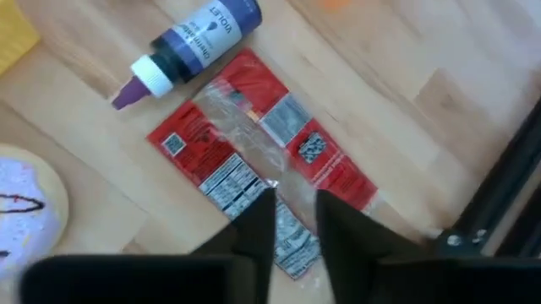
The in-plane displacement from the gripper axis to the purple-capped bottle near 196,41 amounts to 2.4 in left and 2.4 in up.
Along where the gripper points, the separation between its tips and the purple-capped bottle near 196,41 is 4.0 in.
